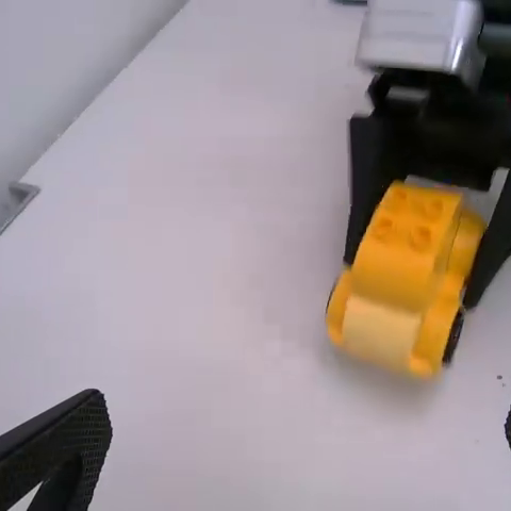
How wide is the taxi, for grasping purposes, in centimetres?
5.1
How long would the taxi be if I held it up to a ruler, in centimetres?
8.5
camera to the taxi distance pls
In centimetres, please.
17.0
